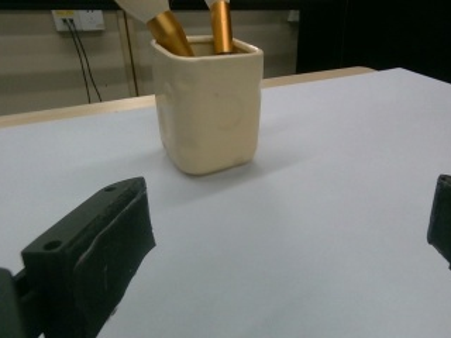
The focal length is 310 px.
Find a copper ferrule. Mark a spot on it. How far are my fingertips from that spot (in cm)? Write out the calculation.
Where the fingertips would meet: pixel (285, 189), depth ~ 11.4 cm
Copper ferrule: pixel (165, 27), depth ~ 25.0 cm
Forward = object depth - fingertip depth = 25.0 - 11.4 = 13.6 cm
Right of the fingertips ~ -8.7 cm
Down from the fingertips ~ -12.4 cm
Total distance = sqrt(forward**2 + right**2 + down**2) = sqrt(13.6**2 + (-8.7)**2 + (-12.4)**2) = 20.4 cm
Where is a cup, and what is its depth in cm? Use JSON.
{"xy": [206, 83], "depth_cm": 23.6}
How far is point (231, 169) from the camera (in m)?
0.301
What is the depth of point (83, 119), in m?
0.374
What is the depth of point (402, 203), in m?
0.273
